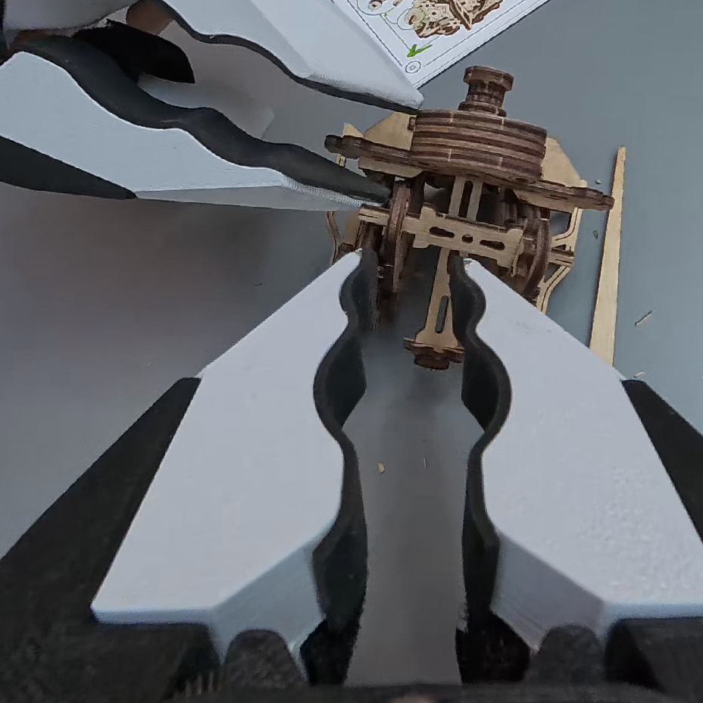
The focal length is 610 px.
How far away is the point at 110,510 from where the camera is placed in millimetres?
80

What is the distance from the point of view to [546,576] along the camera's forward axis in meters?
0.066

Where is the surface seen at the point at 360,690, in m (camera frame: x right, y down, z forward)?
(0.002, 0.029, 0.056)

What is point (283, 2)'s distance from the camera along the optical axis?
0.128 meters

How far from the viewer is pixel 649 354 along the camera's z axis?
16.5 cm

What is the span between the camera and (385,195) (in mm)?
149

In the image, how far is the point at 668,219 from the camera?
0.573 feet

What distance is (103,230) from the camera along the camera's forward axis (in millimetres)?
272

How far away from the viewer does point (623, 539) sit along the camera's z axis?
0.068m

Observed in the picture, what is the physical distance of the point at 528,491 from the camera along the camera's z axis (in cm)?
7.5
